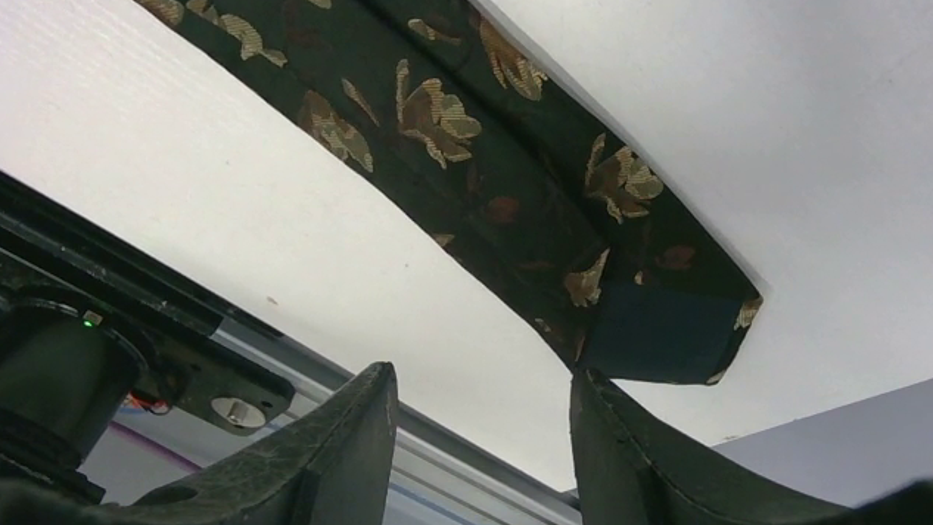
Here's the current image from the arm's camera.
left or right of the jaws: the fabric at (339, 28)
left
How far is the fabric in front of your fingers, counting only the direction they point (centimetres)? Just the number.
8
